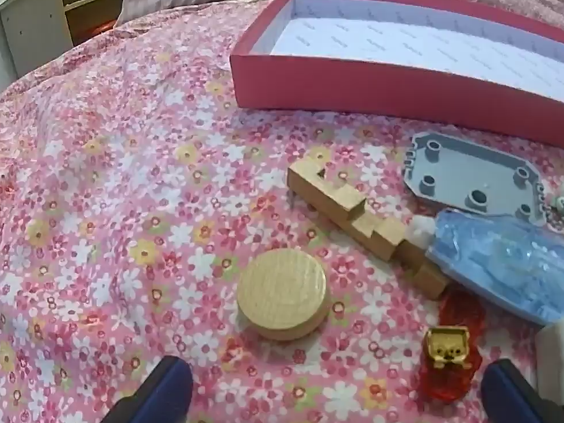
> Does a band rising from the image's bottom edge touch the round wooden disc before it touches the notched wooden block located at (350,219)?
yes
> Using the usual image convention with the origin at the top-left corner, which has a smaller row index: the notched wooden block located at (350,219) or the round wooden disc?
the notched wooden block
